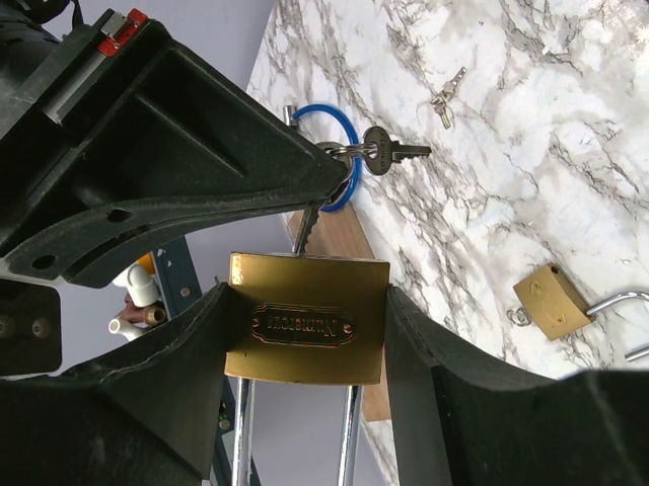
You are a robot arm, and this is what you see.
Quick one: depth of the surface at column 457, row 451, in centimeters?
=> 6.3 cm
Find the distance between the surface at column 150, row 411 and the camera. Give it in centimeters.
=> 7.4 cm
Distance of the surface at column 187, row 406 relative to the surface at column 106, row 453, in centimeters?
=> 3.1 cm
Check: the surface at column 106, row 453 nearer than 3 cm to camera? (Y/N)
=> N
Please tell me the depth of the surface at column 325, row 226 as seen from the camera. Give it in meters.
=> 0.746 m
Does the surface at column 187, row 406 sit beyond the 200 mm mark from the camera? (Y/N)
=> N
